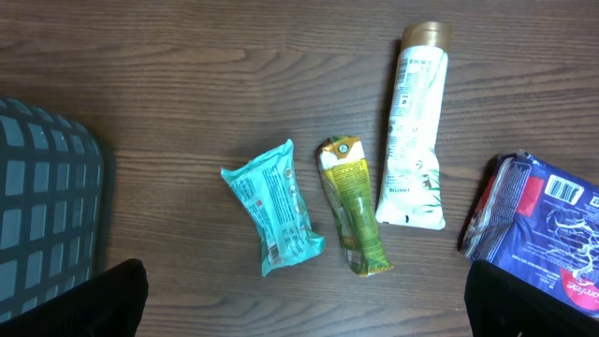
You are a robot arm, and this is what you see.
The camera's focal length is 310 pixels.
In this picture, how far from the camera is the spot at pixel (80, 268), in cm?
28.9

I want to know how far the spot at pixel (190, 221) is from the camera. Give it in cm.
35.0

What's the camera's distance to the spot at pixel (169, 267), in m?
0.351

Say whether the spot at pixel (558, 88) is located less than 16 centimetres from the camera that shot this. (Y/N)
N

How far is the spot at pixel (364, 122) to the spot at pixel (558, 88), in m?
0.222

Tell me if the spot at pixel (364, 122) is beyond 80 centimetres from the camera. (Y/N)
N

